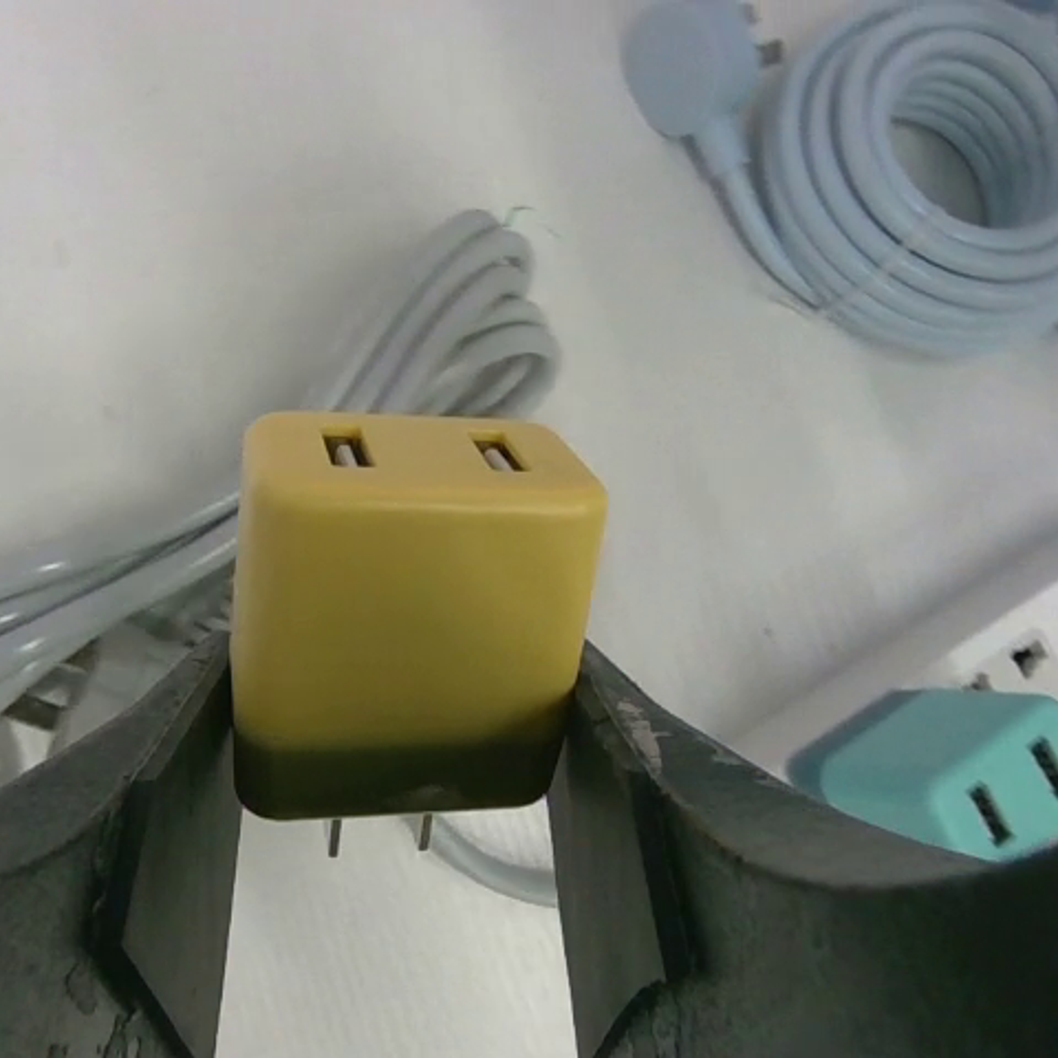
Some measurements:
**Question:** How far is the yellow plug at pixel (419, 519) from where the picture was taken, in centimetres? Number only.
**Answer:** 10.3

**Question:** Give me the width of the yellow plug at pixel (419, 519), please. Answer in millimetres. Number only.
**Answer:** 41

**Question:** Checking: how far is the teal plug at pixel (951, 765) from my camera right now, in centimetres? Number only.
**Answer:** 18.5

